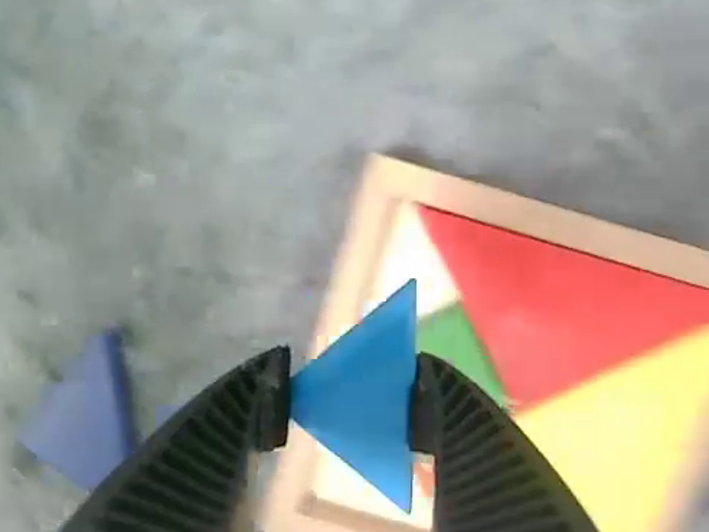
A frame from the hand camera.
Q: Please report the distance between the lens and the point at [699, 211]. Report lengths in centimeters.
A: 19.7
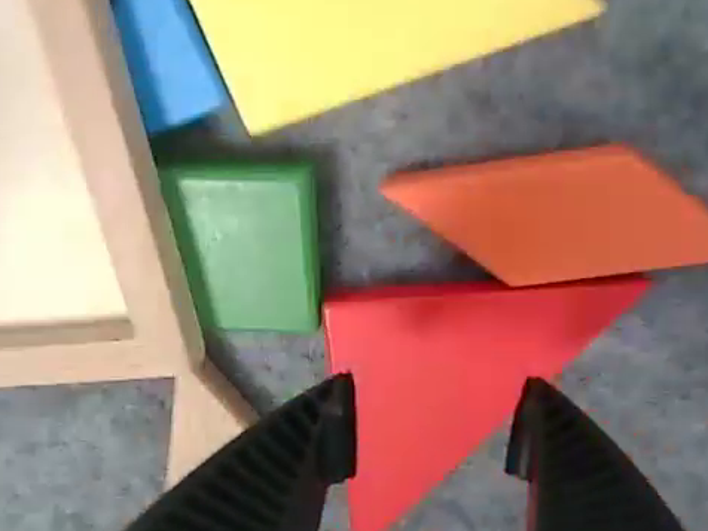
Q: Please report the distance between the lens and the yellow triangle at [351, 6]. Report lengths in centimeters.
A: 12.1
